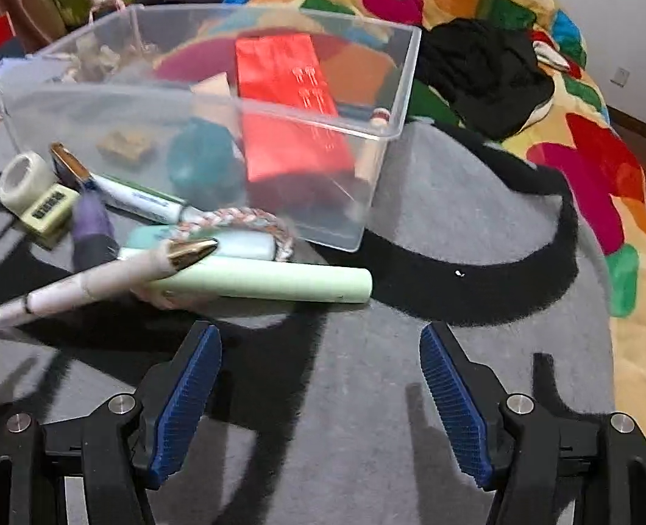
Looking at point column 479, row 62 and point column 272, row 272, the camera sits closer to point column 272, row 272.
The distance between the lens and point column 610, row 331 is 6 in.
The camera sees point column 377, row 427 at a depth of 5 in.
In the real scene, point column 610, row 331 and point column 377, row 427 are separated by 6 in, point to point.
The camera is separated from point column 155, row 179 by 7 in.
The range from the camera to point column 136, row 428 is 3 in.
